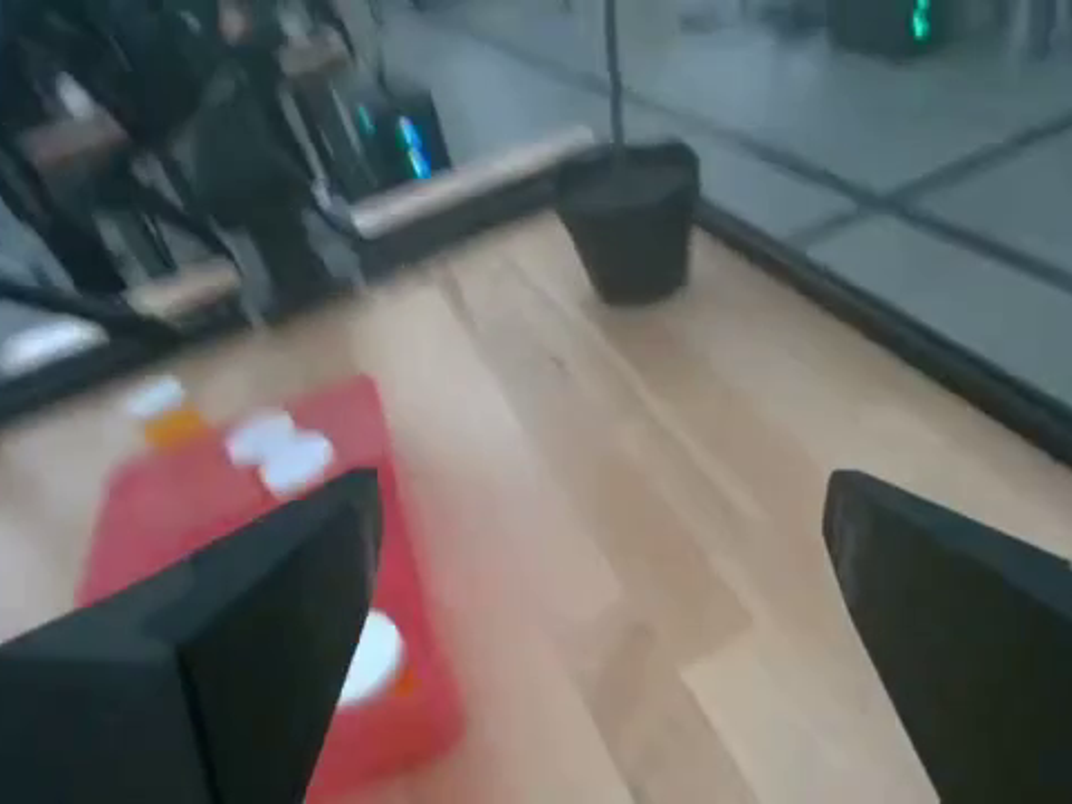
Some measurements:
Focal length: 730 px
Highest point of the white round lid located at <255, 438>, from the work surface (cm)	7.0
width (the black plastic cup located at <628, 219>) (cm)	9.7
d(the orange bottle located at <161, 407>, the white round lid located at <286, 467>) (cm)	16.0
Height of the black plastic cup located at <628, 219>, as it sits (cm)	9.9
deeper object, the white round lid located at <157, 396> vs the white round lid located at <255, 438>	white round lid located at <157, 396>
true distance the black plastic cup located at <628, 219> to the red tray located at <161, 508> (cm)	38.1
